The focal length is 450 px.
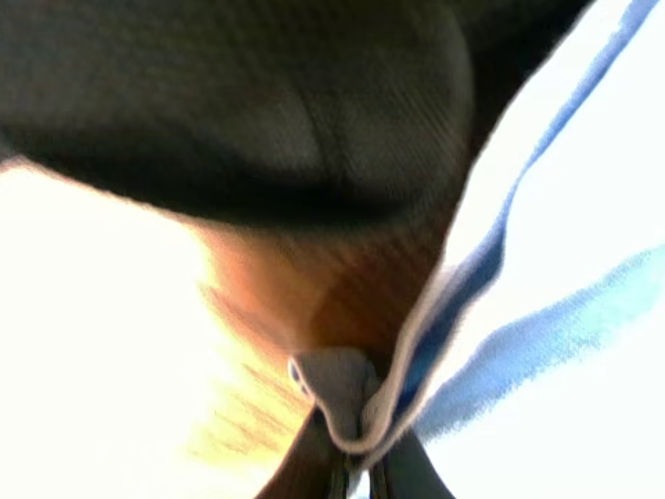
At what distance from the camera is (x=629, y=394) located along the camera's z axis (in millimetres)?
122

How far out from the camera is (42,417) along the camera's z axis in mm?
100

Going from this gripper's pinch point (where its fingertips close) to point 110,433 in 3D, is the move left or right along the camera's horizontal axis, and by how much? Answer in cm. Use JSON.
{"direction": "left", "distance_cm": 5.6}

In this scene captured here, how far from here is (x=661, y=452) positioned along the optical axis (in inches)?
5.15

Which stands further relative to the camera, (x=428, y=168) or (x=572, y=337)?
(x=572, y=337)

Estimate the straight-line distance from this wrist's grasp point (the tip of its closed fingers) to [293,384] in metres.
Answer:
0.016

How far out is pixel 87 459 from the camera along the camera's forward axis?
4.22 inches

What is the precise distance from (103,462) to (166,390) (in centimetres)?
2.8

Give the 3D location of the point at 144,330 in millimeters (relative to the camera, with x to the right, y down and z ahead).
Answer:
(-37, 16, 91)

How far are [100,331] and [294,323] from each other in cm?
3.8

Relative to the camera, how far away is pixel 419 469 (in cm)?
6.1

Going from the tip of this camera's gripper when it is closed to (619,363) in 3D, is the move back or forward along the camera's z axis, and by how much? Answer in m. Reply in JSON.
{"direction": "forward", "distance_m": 0.023}

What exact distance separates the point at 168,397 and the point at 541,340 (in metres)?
0.091

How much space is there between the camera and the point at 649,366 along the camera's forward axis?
119 millimetres

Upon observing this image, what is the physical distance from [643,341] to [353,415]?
0.286 ft

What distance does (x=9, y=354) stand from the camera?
0.301 feet

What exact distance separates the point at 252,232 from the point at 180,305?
2.1cm

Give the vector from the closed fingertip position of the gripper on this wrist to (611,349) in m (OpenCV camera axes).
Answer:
(0.070, -0.007, 0.021)

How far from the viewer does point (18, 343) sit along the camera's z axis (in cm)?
9.1

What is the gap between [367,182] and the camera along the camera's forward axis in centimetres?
8.5

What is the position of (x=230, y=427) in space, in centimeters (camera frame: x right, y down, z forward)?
(-2.3, 4.1, 10.5)

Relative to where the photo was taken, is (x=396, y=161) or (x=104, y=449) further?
(x=104, y=449)

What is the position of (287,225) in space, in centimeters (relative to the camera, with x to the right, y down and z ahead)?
(-0.8, -0.5, 8.7)

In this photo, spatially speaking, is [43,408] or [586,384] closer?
[43,408]
